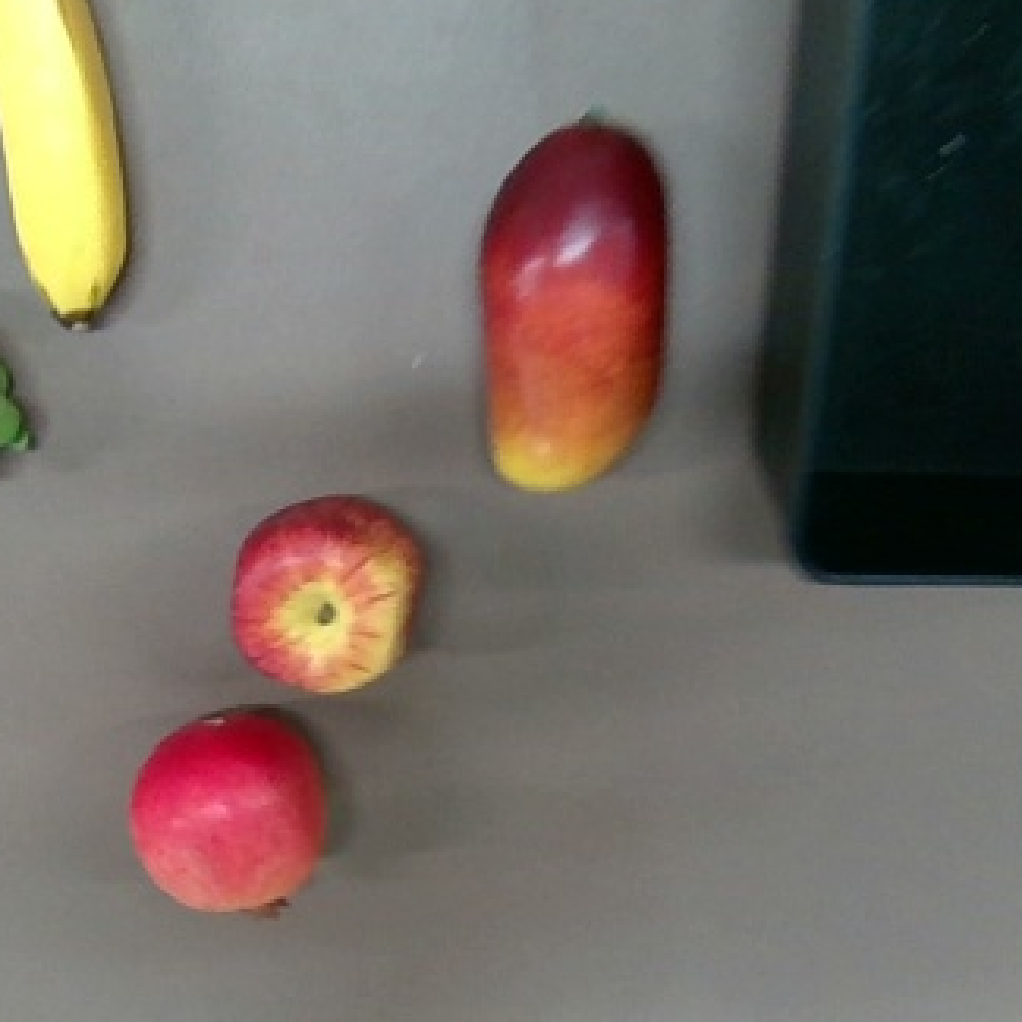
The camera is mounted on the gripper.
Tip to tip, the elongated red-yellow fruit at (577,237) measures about 11.4 centimetres.
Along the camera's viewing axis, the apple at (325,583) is 42.5 centimetres out.
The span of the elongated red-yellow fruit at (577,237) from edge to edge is 5.8 centimetres.
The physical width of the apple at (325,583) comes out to 6.5 centimetres.
